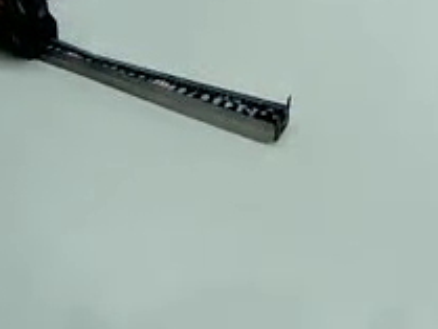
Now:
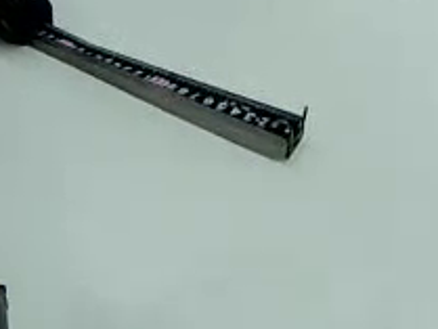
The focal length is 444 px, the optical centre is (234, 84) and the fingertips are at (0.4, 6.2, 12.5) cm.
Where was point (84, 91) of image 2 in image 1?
[91, 96]
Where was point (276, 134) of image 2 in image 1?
[265, 121]
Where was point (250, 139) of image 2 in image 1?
[242, 127]
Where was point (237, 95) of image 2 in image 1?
[229, 90]
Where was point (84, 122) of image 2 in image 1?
[95, 122]
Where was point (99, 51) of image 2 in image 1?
[104, 60]
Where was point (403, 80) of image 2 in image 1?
[379, 74]
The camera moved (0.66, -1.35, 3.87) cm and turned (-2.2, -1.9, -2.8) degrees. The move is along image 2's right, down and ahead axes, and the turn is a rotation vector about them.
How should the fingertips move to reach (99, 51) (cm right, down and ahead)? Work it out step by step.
In image 1: (104, 60)
Lens distortion: small
With the camera's turn undone = (104, 60) rotated by (2.2, 1.9, 2.8) degrees = (121, 37)
Parallax in x = 121 - 99 = 22 px
Pixels from centre = 121 - 234 = -113 px
Depth = (focal length * move right - pixels from centre * move ahead) / parallax = (444 * 0.66 - (-113) * 3.87) / 22 = (293.04 - (-437.31)) / 22 = 730.35 / 22 = 33.2 cm
Right of the camera ≈ -10.5 cm
Down from the camera ≈ -2.6 cm
From the fingertips = (right, down, depth) - fingertips = (-10.5, -2.6, 33.2) - (0.4, 6.2, 12.5) = (-10.9, -8.8, 20.7) cm
Between the fingers? no
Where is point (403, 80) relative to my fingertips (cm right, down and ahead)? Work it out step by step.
In image 1: (379, 74)
Lens distortion: small
With the camera's turn undone = (379, 74) rotated by (2.2, 1.9, 2.8) degrees = (396, 64)
Parallax in y = 64 - 80 = -16 px
Pixels from centre = 64 - 84 = -20 px
Depth = (focal length * move down - pixels from centre * move ahead) / parallax = (444 * (-1.35) - (-20) * 3.87) / (-16) = (-599.4 - (-77.4)) / (-16) = -522 / (-16) = 32.6 cm
Right of the camera ≈ 13.0 cm
Down from the camera ≈ -0.3 cm
From the fingertips = (right, down, depth) - fingertips = (13.0, -0.3, 32.6) - (0.4, 6.2, 12.5) = (12.6, -6.5, 20.1) cm
Between the fingers? no
